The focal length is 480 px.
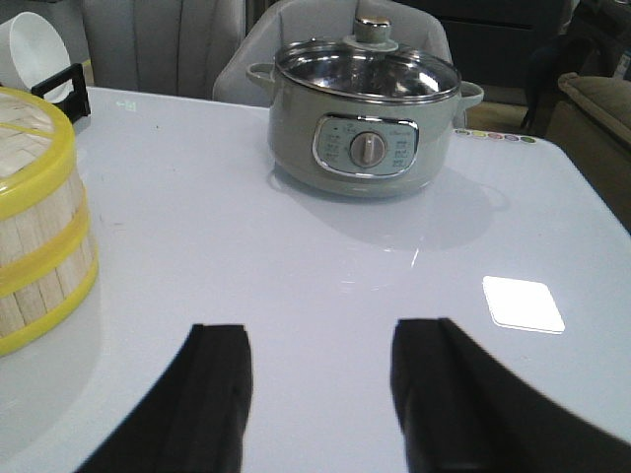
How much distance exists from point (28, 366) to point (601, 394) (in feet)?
1.497

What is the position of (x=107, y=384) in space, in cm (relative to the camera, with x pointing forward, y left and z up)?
(36.6, 15.3, -12.0)

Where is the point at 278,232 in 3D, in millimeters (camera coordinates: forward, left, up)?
(545, 38, -8)

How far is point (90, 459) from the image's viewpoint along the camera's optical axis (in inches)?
2.80

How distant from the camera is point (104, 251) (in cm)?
49.3

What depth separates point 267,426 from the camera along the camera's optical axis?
346 mm

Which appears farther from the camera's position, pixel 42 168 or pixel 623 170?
pixel 623 170

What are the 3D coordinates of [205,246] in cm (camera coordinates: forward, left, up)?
(51.3, 11.3, -2.3)

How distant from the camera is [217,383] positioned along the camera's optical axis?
9.0 cm

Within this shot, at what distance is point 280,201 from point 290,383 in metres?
0.274

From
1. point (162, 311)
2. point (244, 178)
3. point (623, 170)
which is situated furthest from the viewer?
point (623, 170)

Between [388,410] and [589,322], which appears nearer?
[388,410]

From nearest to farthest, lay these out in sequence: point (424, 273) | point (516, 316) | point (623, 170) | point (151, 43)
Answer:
point (516, 316) < point (424, 273) < point (623, 170) < point (151, 43)

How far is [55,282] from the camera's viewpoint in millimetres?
396

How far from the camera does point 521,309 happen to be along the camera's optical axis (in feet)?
1.557

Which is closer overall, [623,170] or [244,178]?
[244,178]

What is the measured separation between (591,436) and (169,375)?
7.2cm

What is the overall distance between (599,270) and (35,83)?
73.5 cm

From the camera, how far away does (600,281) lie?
529 millimetres

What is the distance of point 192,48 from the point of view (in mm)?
1402

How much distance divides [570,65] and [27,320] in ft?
7.030

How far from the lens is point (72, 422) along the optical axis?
0.339 m

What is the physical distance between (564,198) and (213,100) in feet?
2.005
